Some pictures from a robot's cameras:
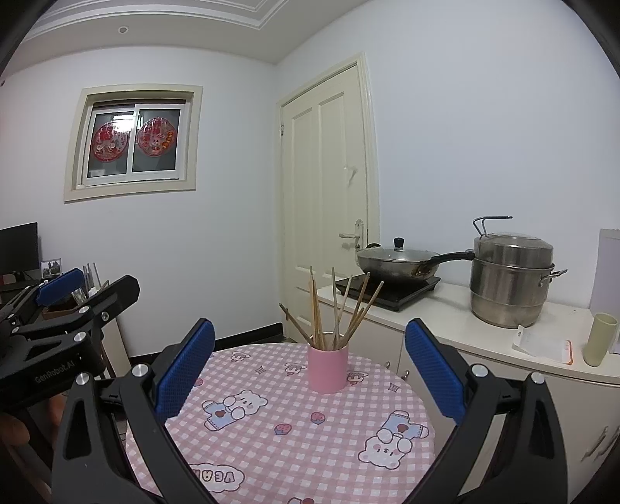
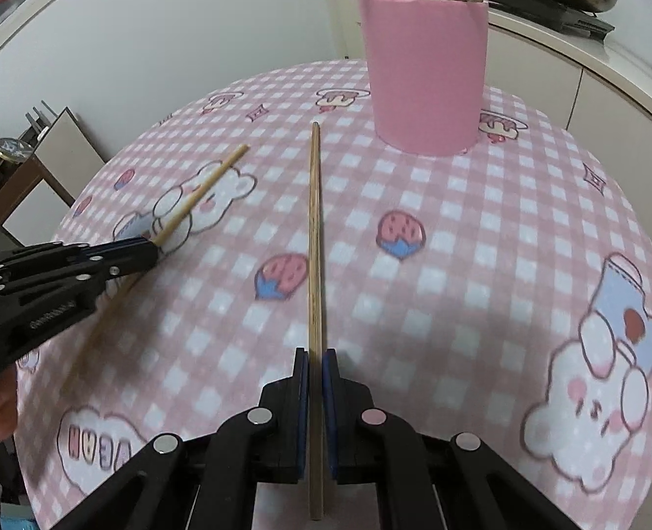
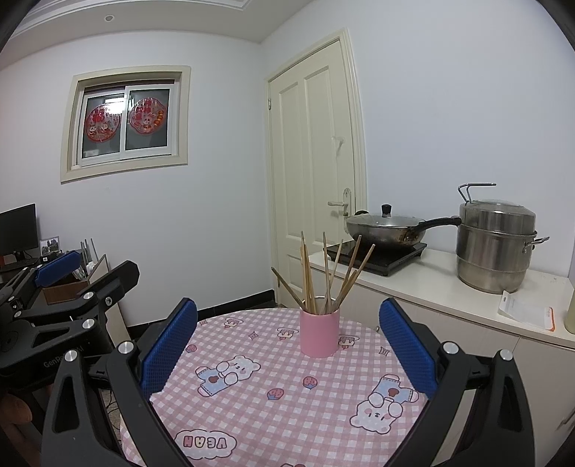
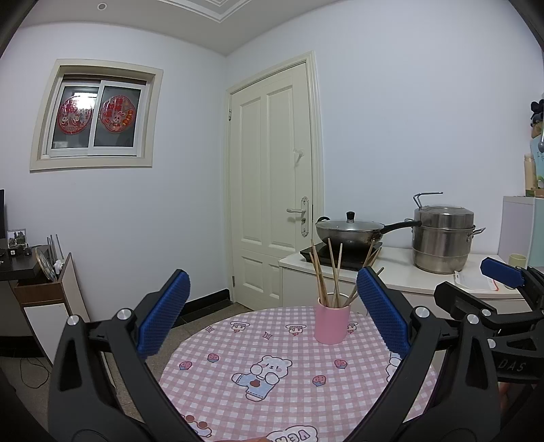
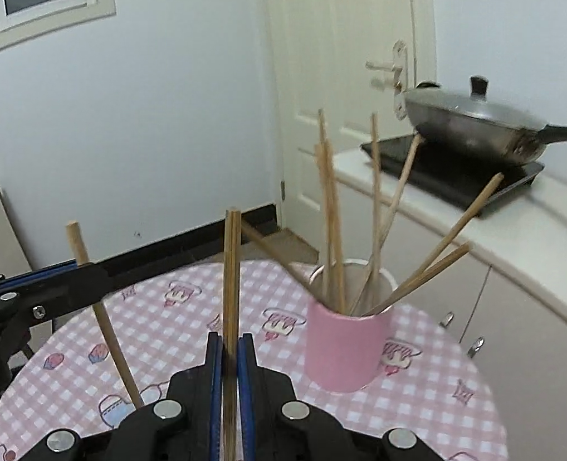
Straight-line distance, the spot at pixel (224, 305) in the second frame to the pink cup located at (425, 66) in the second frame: 172 millimeters.
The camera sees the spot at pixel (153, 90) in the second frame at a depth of 1119 millimeters.
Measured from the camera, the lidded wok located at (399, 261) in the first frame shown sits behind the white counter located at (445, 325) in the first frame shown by 172 millimeters.
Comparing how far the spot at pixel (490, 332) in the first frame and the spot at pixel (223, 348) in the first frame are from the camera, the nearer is the spot at pixel (490, 332) in the first frame.
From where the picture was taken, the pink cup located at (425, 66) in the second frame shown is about 136 millimeters away.
